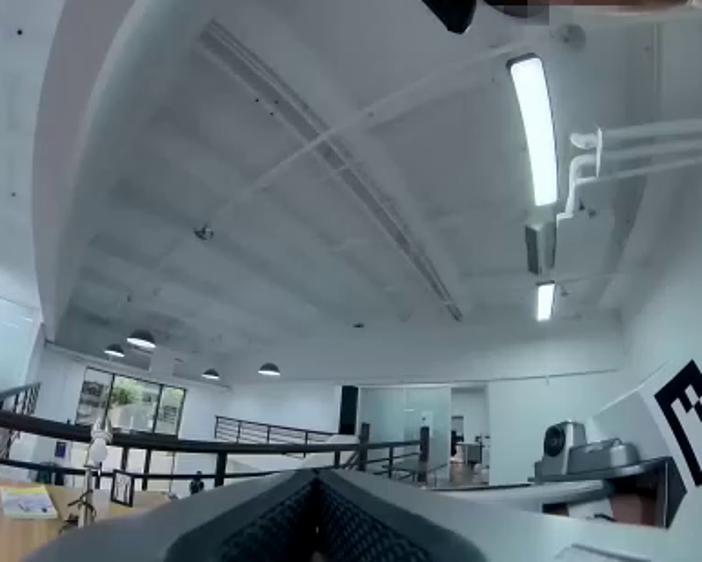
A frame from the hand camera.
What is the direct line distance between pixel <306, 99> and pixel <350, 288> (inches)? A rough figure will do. about 132 inches
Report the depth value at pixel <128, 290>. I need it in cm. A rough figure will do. about 473 centimetres
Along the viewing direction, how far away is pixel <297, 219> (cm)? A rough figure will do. about 344 centimetres
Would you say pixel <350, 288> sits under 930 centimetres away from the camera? yes
